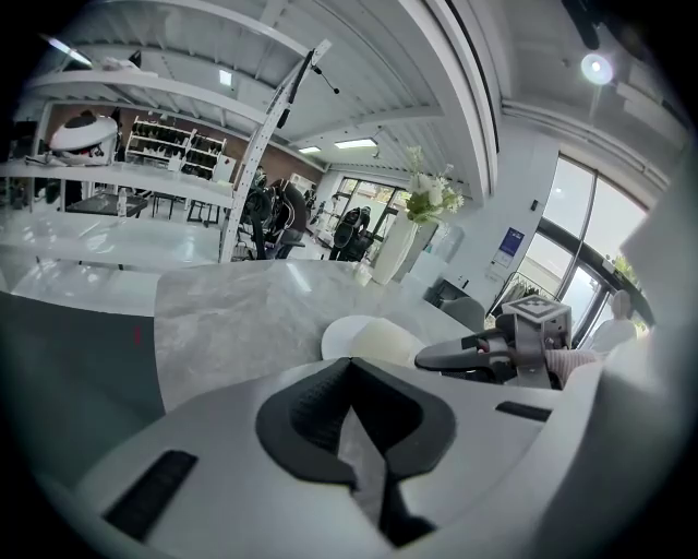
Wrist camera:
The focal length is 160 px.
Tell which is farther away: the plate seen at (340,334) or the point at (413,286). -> the point at (413,286)
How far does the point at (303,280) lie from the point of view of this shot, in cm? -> 31.3 cm
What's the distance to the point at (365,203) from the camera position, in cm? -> 473.8 cm
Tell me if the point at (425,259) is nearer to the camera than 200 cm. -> no
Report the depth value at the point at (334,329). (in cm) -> 20.6 cm
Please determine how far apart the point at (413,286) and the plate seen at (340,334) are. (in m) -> 2.950 m
